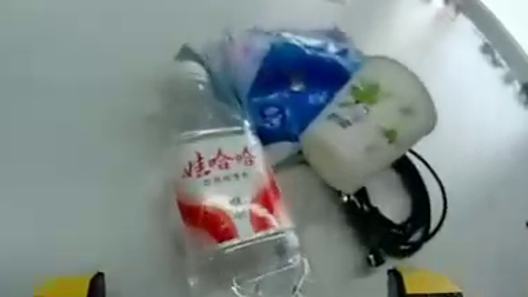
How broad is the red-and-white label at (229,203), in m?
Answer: roughly 0.043 meters
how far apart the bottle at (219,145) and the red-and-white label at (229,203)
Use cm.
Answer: approx 2.8 centimeters
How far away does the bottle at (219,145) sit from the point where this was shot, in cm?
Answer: About 13.3 centimeters from the camera.
